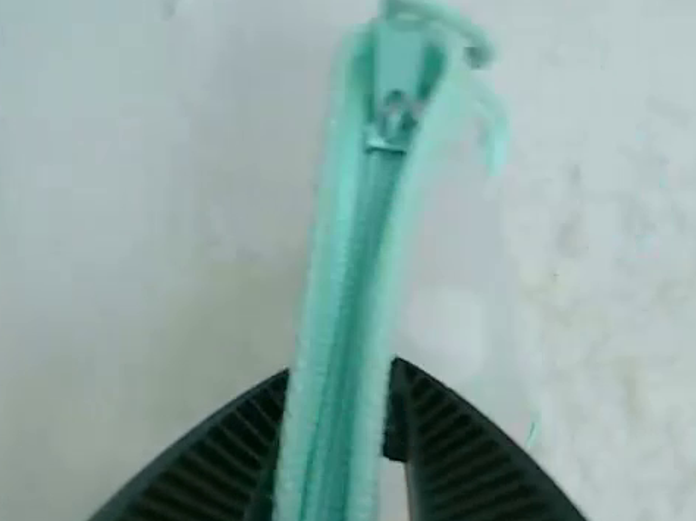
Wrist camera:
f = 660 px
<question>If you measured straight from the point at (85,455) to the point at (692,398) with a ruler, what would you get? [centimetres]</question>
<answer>30.4 cm</answer>
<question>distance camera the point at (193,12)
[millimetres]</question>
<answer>373 mm</answer>
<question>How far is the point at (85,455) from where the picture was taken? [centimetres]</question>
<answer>36.4 cm</answer>
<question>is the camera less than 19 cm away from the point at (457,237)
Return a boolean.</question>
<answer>false</answer>
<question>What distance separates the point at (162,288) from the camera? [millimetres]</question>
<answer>360 mm</answer>
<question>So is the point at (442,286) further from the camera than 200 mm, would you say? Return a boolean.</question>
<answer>true</answer>
